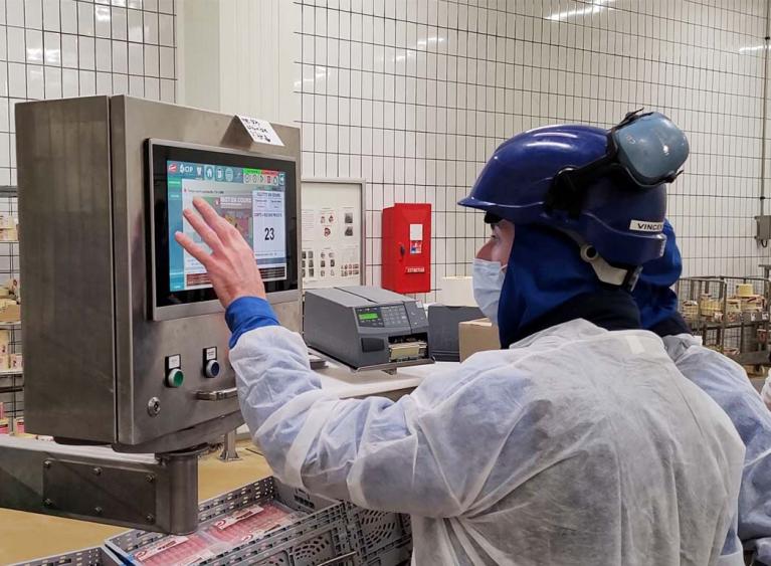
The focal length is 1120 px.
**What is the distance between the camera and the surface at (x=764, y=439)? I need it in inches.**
73.7 in

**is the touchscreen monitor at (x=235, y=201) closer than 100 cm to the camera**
no

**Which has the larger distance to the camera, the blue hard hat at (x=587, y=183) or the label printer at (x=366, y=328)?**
the label printer

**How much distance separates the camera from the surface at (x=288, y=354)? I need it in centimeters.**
167.9 cm

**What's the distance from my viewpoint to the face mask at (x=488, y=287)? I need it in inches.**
69.8 in

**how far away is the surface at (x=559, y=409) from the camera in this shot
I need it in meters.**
1.552 m

